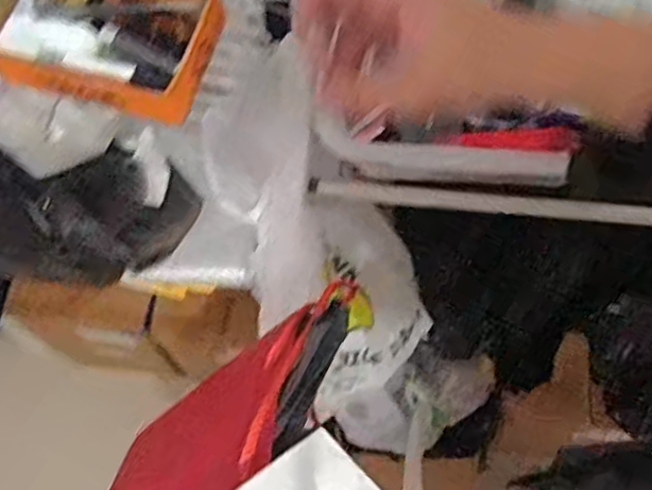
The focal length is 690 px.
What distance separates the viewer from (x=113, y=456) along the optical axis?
1609 millimetres

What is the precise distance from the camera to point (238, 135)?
0.698 m

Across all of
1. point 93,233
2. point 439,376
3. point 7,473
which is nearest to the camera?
point 93,233

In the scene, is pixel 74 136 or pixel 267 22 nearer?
pixel 267 22

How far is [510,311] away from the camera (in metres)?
0.825

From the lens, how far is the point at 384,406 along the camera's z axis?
1173mm

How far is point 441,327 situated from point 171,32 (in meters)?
0.465

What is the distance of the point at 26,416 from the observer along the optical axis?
5.065 feet

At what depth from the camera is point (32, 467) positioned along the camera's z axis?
1555 millimetres

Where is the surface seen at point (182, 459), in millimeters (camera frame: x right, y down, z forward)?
(-96, 144, 467)

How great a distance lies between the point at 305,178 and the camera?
0.640 meters

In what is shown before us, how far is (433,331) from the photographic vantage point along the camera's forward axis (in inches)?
33.42

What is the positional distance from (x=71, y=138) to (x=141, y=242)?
0.813ft

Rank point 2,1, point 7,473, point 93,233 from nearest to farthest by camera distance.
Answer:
point 2,1, point 93,233, point 7,473

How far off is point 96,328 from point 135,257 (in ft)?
1.072

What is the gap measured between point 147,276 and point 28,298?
1.056ft

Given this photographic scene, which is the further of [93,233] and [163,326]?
[163,326]

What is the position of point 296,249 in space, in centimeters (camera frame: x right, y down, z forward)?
(-2.8, 0.4, 67.5)

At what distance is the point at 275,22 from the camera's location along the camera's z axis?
0.639 m

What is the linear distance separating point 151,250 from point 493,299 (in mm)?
471

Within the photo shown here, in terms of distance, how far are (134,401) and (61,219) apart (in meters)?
0.733

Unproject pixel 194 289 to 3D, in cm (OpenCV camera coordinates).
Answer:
(-18.6, 6.3, 98.8)

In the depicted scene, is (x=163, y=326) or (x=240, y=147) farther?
(x=163, y=326)
